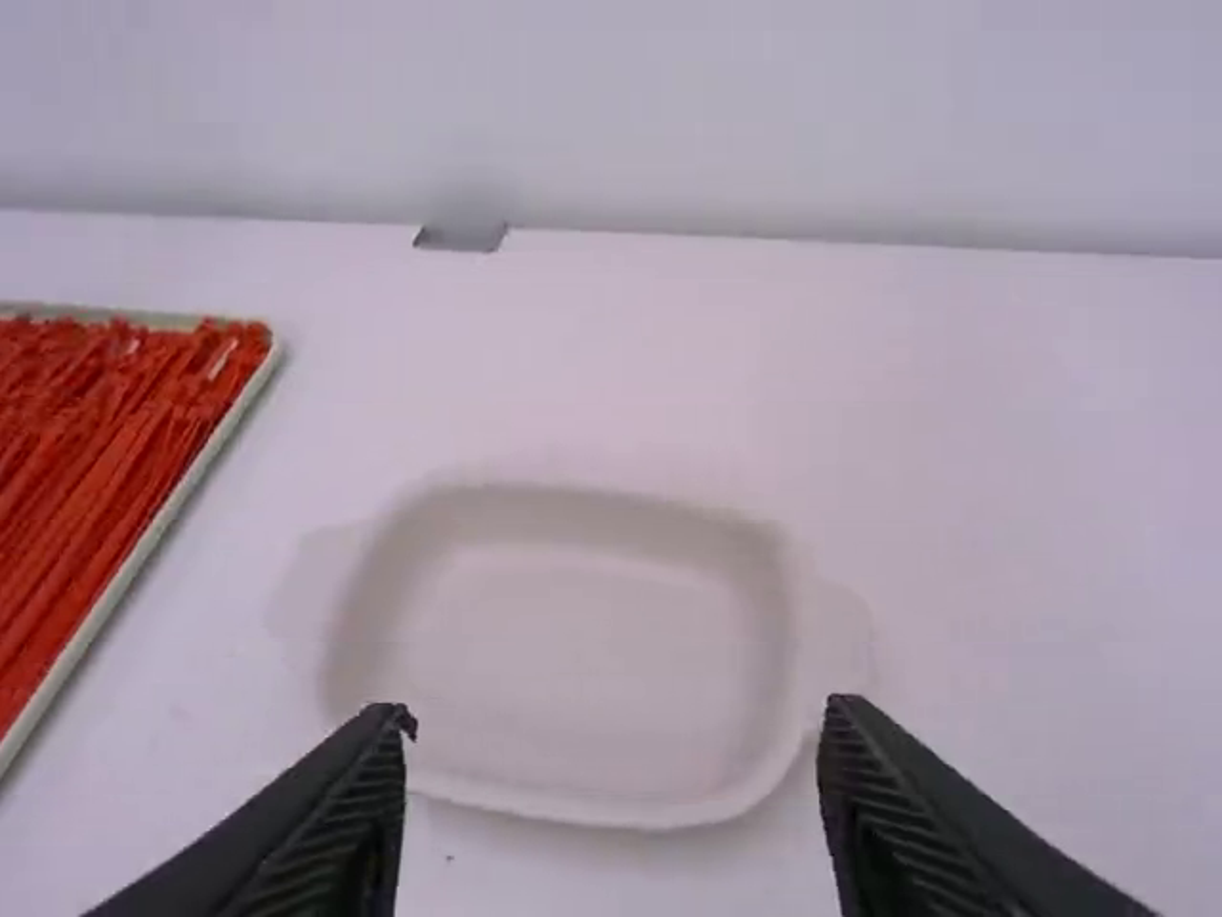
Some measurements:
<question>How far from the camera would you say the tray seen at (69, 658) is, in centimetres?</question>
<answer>32.7</answer>
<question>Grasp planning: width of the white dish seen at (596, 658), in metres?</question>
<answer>0.200</answer>
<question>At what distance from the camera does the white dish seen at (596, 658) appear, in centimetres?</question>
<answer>32.5</answer>
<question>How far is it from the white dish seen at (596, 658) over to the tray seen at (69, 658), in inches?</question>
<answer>9.2</answer>
